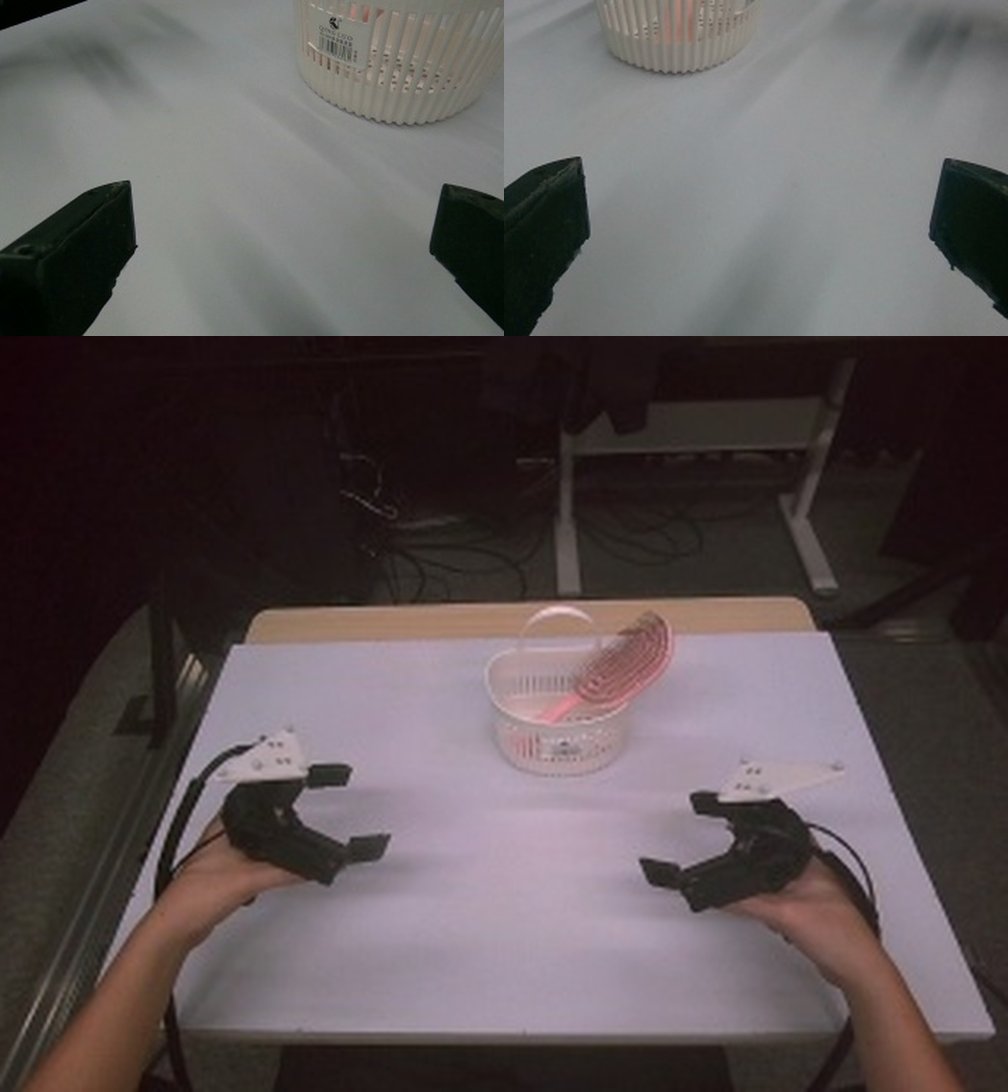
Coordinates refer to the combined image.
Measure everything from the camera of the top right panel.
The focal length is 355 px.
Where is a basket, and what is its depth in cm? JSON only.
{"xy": [677, 5], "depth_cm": 23.6}
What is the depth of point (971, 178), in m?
0.077
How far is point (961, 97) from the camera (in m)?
0.301
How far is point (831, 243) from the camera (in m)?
0.205
